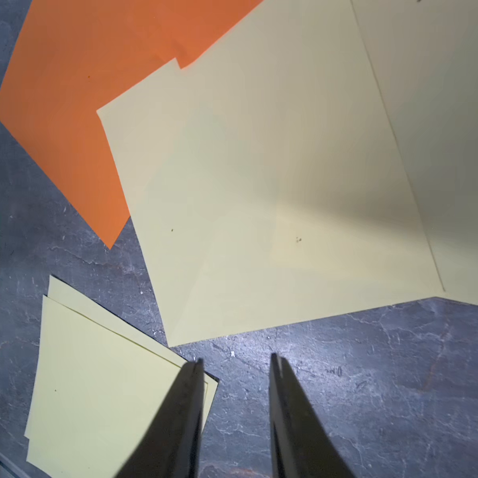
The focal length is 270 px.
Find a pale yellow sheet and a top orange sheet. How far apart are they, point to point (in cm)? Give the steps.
Pale yellow sheet: at (220, 153), depth ≈ 18.7 cm
Top orange sheet: at (91, 47), depth ≈ 22.0 cm
Gap across the image ≈ 14.1 cm
Depth gap = 22.0 - 18.7 = 3.3 cm
Distance = √(gap across the image² + depth gap²) = √(14.1² + 3.3²) = 14.5 cm
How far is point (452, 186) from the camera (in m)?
0.142
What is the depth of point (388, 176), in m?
0.152
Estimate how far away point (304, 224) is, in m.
0.171
